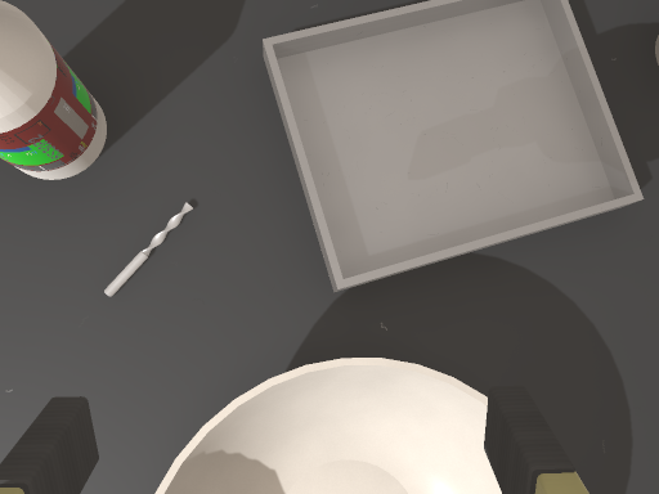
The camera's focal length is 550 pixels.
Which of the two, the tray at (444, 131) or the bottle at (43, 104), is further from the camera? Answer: The tray
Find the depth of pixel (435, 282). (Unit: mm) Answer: 288 millimetres
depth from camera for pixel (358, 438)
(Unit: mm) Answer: 266 millimetres
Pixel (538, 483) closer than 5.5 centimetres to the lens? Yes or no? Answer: No
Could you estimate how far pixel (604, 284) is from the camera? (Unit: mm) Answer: 296 millimetres
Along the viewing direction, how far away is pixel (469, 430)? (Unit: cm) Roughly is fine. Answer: 24 centimetres
